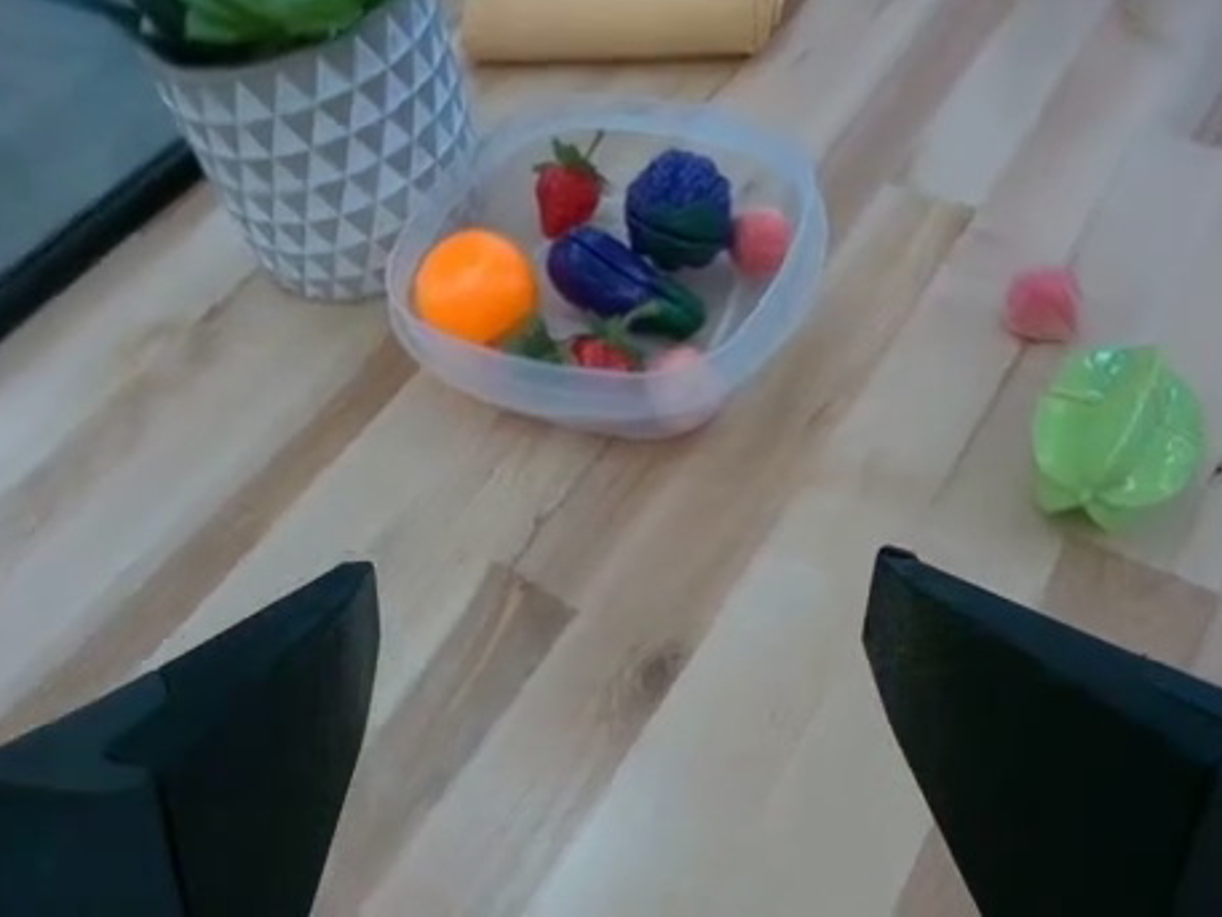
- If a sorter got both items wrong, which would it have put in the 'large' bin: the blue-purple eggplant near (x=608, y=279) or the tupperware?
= the blue-purple eggplant
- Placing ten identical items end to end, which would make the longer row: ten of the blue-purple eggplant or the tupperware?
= the tupperware
